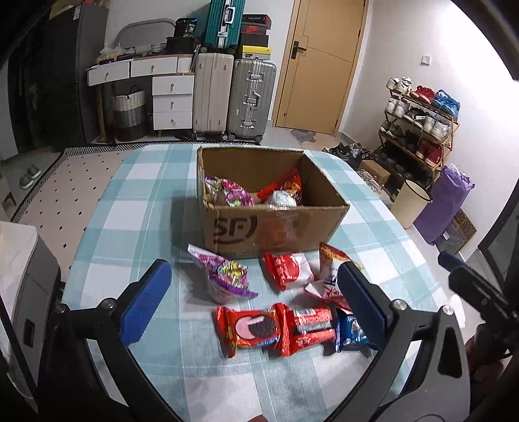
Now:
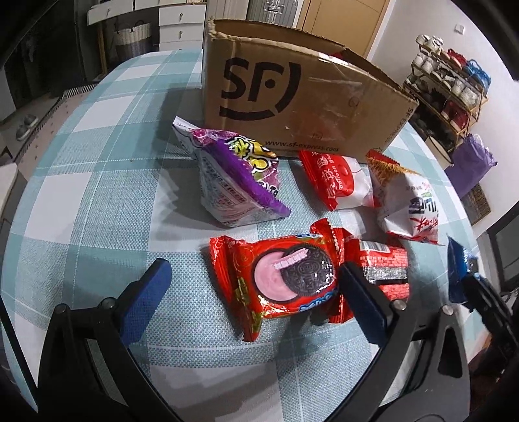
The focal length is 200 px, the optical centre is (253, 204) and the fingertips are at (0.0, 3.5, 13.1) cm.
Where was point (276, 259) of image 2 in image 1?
[247, 320]
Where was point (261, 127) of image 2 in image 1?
[239, 246]
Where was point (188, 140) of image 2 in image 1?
[197, 260]
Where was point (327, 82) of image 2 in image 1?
[274, 219]
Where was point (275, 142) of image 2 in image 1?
[248, 252]
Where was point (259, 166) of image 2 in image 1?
[237, 274]
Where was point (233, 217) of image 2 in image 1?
[225, 301]
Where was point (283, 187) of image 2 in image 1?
[254, 278]
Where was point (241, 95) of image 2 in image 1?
[225, 233]
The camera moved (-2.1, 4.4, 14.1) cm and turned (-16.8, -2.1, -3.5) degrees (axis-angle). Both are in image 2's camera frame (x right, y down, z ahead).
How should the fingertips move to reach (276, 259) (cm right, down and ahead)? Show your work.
Same point in image 1: (247, 320)
Lens distortion: too large to triangulate
Depth by eye ≈ 12.1 cm
Right of the camera = (x - centre x) · depth / focal length = (276 - 253) · 12.1 / 200 = 1.4 cm
Down from the camera = (y - centre y) · depth / focal length = (259 - 204) · 12.1 / 200 = 3.3 cm
From the fingertips = (right, down, depth) - fingertips = (1.4, 3.3, 12.1) - (0.0, 3.5, 13.1) = (1.4, -0.2, -1.0) cm
Between the fingers? yes
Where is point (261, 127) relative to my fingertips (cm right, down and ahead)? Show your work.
Same point in image 1: (239, 246)
Lens distortion: too large to triangulate
Depth by eye ≈ 17.8 cm
Right of the camera ≈ 0.8 cm
Down from the camera ≈ -7.3 cm
From the fingertips = (right, down, depth) - fingertips = (0.8, -7.3, 17.8) - (0.0, 3.5, 13.1) = (0.8, -10.8, 4.7) cm
Between the fingers? no
